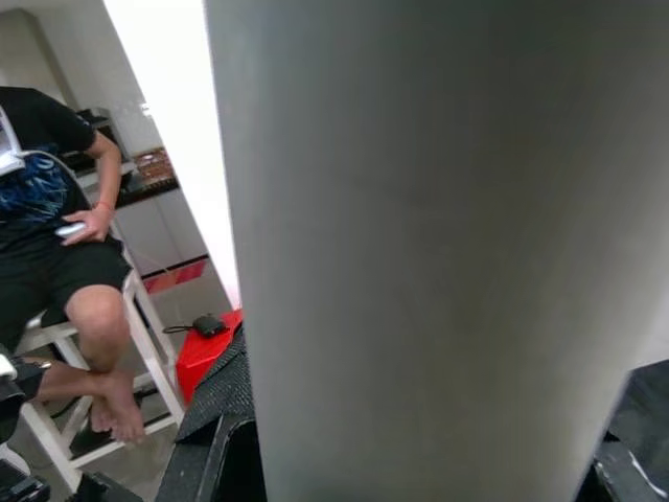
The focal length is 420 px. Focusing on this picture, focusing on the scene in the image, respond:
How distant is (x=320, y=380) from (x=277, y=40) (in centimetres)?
3.9

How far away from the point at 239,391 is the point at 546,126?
2.24 inches

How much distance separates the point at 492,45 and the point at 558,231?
0.019 m

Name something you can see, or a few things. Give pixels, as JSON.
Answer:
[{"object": "seated person", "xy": [59, 242]}]

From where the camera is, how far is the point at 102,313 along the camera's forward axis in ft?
3.579

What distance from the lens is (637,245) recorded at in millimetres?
43

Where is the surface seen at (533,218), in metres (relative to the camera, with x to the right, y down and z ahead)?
(0.020, -0.003, 0.042)

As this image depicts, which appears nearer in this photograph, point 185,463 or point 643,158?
point 643,158

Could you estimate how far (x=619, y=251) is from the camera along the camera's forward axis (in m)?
0.044

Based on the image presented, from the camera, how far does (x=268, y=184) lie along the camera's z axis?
4.9 cm

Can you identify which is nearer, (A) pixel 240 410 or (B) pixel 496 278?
(B) pixel 496 278

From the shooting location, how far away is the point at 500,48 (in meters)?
0.038

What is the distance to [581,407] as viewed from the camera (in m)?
0.054

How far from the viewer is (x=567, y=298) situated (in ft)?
0.150

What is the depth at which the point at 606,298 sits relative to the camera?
0.046 m

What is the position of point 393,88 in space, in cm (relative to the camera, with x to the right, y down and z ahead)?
(0.6, -1.5, 4.0)

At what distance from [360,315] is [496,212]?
18mm
